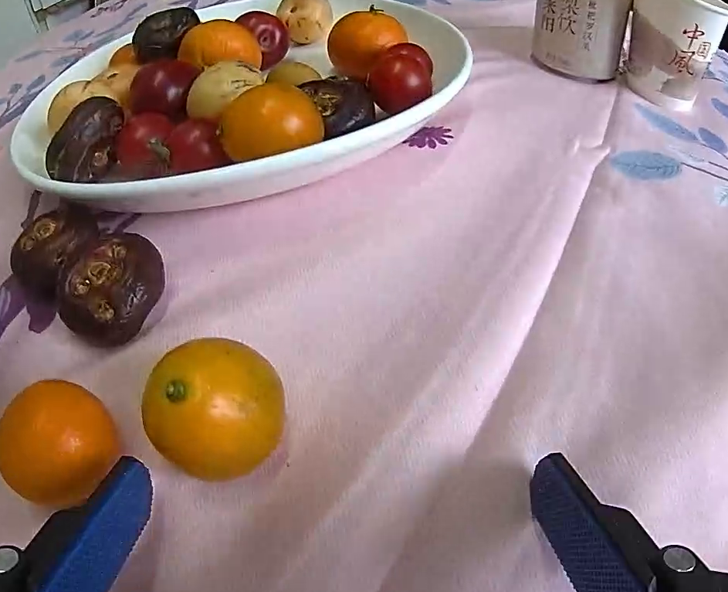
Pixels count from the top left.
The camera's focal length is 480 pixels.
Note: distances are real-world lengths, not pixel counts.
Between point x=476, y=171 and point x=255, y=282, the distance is 11 cm.
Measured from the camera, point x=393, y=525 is 11 cm away.
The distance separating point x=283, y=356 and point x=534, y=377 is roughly 8 cm.
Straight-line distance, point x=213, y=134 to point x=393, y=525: 15 cm.
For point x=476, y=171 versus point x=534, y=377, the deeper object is point x=476, y=171.
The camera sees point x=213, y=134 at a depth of 17 cm.
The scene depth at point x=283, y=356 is 14 cm.
